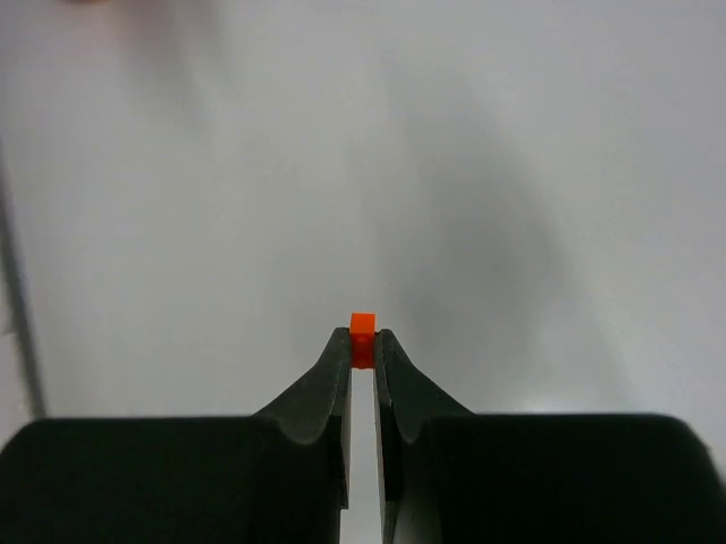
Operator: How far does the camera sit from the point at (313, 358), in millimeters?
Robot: 335 millimeters
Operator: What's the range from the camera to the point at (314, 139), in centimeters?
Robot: 35.3 centimeters
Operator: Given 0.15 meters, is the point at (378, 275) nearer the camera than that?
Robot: no
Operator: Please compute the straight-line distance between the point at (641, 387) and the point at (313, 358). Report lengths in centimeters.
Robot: 22.1 centimeters
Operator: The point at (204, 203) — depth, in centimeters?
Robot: 37.4 centimeters
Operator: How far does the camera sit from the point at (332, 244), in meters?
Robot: 0.340 meters
